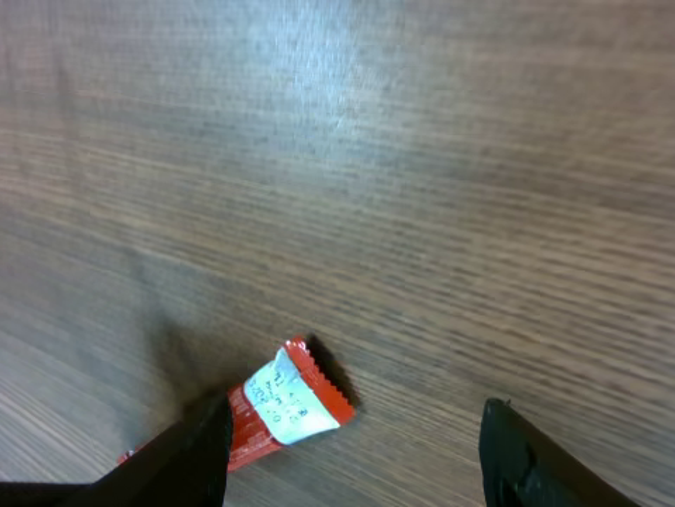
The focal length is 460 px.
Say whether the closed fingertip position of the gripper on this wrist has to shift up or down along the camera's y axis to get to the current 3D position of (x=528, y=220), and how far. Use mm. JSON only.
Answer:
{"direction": "up", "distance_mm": 43}

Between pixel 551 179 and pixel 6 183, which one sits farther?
pixel 6 183

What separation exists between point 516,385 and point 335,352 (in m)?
0.06

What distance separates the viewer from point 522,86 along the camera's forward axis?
0.11m

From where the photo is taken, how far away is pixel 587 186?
10.7 centimetres

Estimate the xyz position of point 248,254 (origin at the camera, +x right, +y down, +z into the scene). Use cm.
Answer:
(-3.2, 0.0, 16.6)

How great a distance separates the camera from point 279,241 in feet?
0.52

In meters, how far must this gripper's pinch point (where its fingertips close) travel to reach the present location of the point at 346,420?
0.07

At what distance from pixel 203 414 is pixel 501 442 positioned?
0.05m

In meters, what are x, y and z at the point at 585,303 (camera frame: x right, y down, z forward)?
(0.064, 0.013, 0.114)

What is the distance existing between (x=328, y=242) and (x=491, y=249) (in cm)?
5.2

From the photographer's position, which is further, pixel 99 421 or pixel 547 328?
pixel 99 421

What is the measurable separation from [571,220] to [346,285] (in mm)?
69

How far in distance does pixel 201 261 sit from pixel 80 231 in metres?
0.08

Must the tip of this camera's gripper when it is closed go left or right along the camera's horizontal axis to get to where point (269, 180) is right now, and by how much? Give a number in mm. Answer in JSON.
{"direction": "left", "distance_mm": 26}

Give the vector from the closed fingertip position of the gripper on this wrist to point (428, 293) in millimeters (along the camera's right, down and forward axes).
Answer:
(23, -23, 40)

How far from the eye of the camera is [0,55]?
0.21 metres

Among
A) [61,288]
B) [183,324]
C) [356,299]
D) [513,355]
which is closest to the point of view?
[513,355]

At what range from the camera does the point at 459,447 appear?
142 mm

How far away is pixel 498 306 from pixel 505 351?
13mm

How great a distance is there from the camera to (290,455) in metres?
0.18

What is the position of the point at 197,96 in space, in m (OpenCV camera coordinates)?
(-0.049, -0.055, 0.161)

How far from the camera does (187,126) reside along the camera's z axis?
0.546 ft

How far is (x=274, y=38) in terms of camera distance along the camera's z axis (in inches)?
5.51

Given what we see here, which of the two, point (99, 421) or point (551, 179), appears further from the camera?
point (99, 421)

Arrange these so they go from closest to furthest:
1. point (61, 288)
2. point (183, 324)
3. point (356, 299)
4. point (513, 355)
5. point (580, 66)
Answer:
1. point (580, 66)
2. point (513, 355)
3. point (356, 299)
4. point (183, 324)
5. point (61, 288)

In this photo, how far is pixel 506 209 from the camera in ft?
0.39
